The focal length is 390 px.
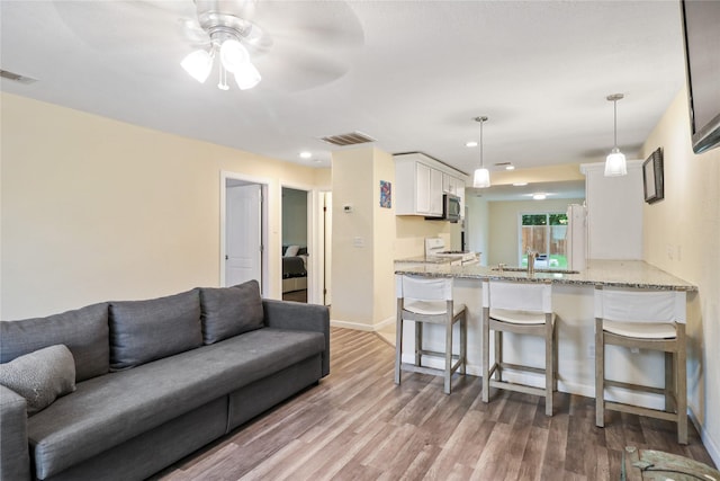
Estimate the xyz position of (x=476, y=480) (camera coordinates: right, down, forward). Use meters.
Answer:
(0.60, 1.23, 2.00)

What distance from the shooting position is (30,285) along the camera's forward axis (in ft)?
10.8

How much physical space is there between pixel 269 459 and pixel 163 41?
2.44 meters

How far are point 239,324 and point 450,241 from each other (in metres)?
5.65

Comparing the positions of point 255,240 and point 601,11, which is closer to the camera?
point 601,11

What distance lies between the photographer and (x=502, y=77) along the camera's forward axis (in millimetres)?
2791

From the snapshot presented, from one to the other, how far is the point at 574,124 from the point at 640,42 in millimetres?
1791

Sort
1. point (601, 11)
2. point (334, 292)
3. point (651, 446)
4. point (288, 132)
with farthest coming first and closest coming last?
point (334, 292)
point (288, 132)
point (651, 446)
point (601, 11)

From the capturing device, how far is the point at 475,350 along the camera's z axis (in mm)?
3473

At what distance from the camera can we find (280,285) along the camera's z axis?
19.4 ft

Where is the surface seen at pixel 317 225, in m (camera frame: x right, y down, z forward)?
(-0.70, -0.24, 6.48)

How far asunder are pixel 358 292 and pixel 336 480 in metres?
3.22

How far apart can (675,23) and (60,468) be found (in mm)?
3604

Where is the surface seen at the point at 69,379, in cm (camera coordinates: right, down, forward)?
(-149, 71, 200)

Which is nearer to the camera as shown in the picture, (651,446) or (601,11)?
(601,11)

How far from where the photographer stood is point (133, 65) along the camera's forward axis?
2590mm

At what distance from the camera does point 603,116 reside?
3723 mm

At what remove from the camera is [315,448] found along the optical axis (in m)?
2.31

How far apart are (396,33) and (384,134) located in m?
2.21

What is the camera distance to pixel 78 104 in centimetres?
342

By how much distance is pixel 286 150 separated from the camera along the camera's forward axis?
17.0 feet

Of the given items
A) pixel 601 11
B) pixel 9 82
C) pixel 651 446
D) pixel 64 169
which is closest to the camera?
pixel 601 11

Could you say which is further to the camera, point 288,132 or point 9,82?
point 288,132
